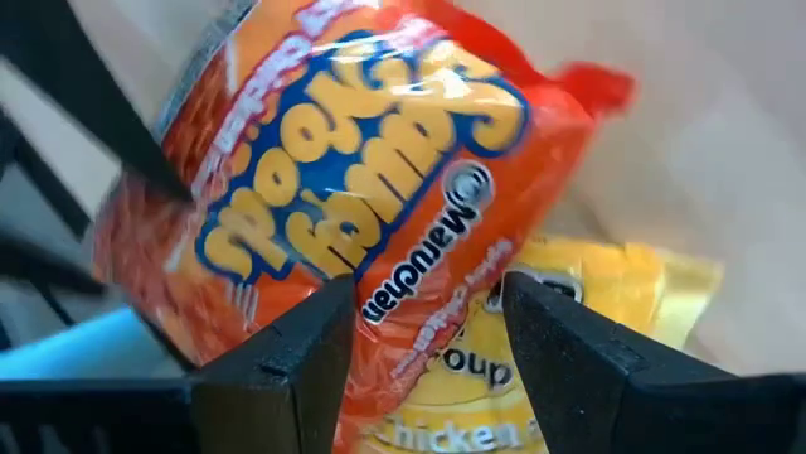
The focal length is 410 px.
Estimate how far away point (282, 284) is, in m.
0.105
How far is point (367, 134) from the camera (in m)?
0.096
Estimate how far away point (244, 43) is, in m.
0.108
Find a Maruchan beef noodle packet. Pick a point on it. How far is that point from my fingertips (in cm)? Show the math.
Where the fingertips would meet: pixel (439, 297), depth: about 10.9 cm
Maruchan beef noodle packet: pixel (373, 139), depth: about 9.6 cm
Ahead = object depth - fingertip depth = 9.6 - 10.9 = -1.3 cm
Right of the fingertips: about -1.7 cm
Down from the fingertips: about -3.9 cm
Straight-line distance = sqrt(ahead^2 + right^2 + down^2) = sqrt((-1.3)^2 + (-1.7)^2 + (-3.9)^2) = 4.4 cm
